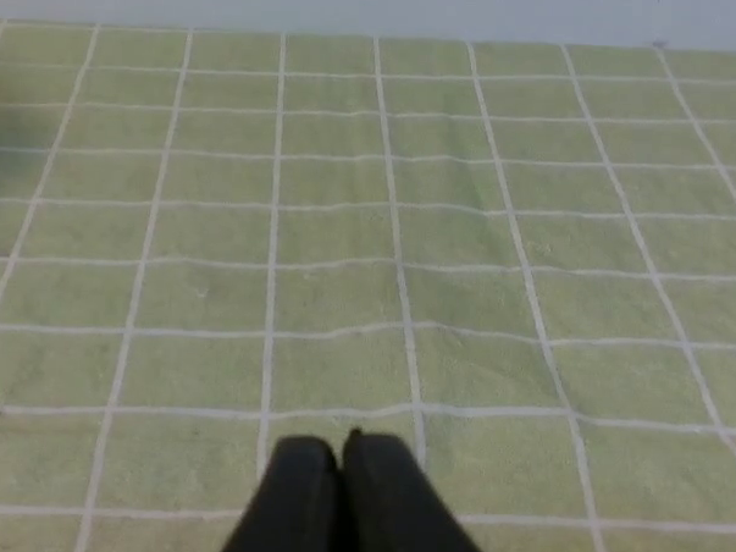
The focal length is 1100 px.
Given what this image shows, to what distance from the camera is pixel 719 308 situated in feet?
1.323

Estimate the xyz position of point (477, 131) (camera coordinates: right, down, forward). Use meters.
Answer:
(0.049, -0.065, 0.500)

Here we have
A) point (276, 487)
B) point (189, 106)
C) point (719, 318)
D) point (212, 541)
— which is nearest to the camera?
point (276, 487)

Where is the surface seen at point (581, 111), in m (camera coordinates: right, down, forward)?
(0.100, -0.077, 0.522)

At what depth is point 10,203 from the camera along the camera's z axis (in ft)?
1.397

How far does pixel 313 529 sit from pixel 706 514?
25.2 centimetres

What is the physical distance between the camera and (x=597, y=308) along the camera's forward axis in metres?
0.398

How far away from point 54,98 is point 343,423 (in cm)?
24.4

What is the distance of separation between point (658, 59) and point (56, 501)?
0.396m

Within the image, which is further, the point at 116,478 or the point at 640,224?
the point at 640,224

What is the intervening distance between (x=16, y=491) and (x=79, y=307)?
0.084 metres

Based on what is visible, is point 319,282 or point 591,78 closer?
point 319,282

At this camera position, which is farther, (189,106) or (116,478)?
(189,106)

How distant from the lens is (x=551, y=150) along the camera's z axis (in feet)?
1.611

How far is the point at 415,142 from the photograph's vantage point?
19.27 inches

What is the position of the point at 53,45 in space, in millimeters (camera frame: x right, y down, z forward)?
(-157, -115, 542)

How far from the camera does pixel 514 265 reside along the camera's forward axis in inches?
16.39

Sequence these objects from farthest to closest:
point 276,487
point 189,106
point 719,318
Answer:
1. point 189,106
2. point 719,318
3. point 276,487

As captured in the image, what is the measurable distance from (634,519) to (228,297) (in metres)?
0.153

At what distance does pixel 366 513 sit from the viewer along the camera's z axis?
0.317 ft

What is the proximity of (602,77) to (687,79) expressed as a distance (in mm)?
42

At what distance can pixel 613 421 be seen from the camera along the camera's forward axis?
1.145ft

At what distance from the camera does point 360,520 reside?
96 mm
